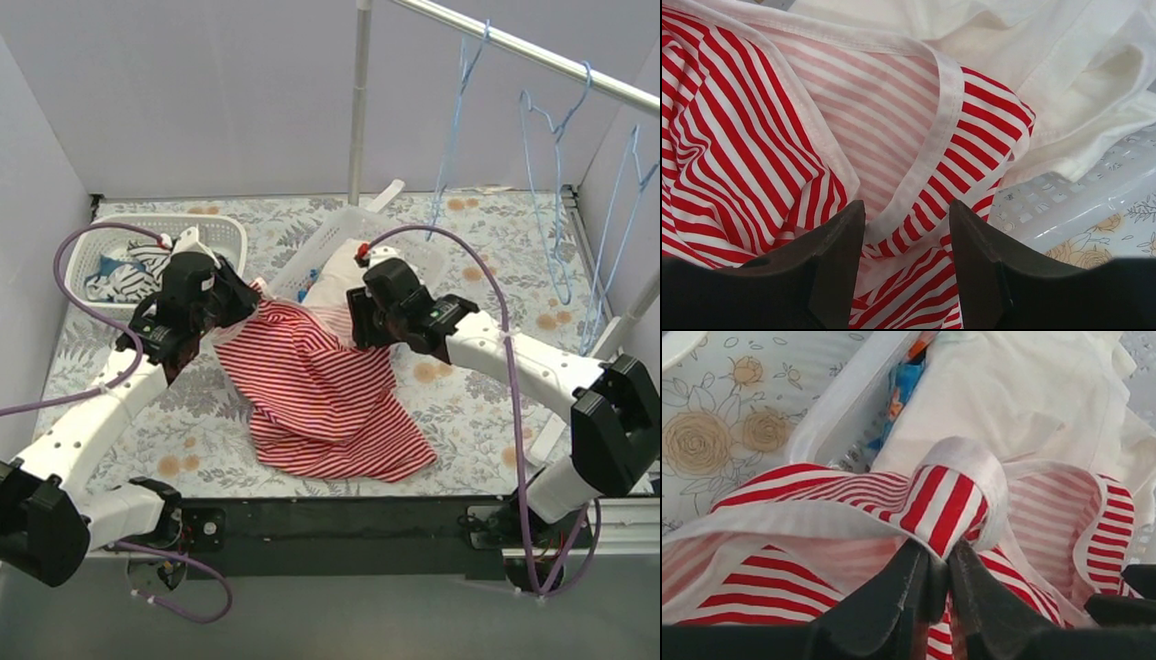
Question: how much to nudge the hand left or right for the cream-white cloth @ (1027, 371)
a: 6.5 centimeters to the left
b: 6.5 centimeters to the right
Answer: b

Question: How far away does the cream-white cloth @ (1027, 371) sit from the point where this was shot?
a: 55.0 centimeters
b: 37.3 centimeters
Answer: b

